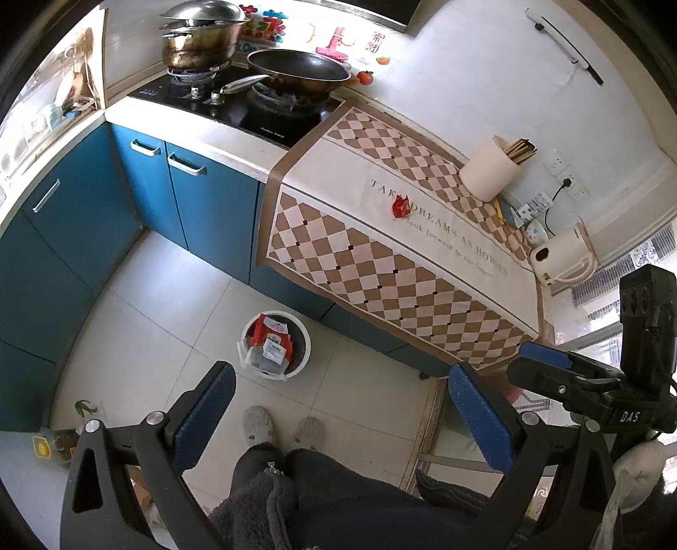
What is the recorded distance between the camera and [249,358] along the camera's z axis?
0.798 m

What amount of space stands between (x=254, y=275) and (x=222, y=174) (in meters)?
0.465

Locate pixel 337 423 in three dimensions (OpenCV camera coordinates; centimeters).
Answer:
(-0.8, 61.1, 104.2)

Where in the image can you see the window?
(608,314)

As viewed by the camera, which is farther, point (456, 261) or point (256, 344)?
point (256, 344)

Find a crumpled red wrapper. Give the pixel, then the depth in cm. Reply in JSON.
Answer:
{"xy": [400, 206], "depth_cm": 56.9}

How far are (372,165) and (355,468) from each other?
47.15 inches

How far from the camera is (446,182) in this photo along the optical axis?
2.344 ft

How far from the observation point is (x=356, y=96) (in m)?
0.742

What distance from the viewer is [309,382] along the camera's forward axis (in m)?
1.084

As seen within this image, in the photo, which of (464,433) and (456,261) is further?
(464,433)

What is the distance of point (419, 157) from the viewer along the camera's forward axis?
0.723 m

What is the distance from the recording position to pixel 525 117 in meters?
0.549

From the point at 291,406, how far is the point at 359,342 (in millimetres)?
444

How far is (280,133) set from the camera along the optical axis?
1.805 ft

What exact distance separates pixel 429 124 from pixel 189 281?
1.214 m

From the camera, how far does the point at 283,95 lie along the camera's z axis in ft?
1.757

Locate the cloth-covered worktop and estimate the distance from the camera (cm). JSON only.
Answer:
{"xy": [381, 236], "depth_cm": 53.2}

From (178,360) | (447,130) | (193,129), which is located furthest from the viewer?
(178,360)

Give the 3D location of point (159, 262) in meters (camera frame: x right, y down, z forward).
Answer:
(-0.892, -0.117, 1.063)

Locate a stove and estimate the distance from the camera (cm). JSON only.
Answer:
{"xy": [237, 103], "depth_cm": 55.9}
